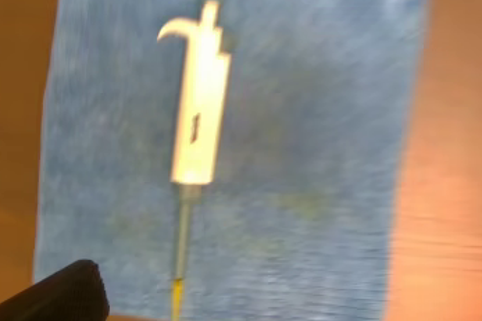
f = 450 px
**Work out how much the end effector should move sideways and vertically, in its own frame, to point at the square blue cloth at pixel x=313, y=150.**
left: 0.7 centimetres, down: 10.9 centimetres

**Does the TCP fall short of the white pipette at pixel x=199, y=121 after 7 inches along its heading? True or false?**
true

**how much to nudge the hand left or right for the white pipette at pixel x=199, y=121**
left: 9.3 centimetres

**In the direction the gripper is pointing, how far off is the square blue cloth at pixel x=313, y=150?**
24.6 centimetres

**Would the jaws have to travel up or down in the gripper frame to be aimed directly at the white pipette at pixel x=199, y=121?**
down

